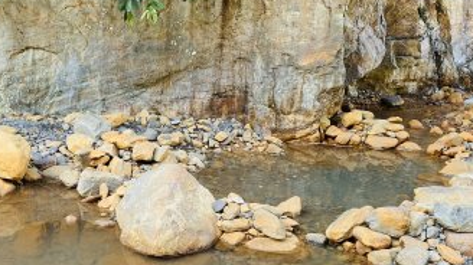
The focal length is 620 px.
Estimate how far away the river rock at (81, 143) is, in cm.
583.2
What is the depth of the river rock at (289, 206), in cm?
481.2
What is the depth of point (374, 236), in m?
4.191
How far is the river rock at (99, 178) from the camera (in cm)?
509.2
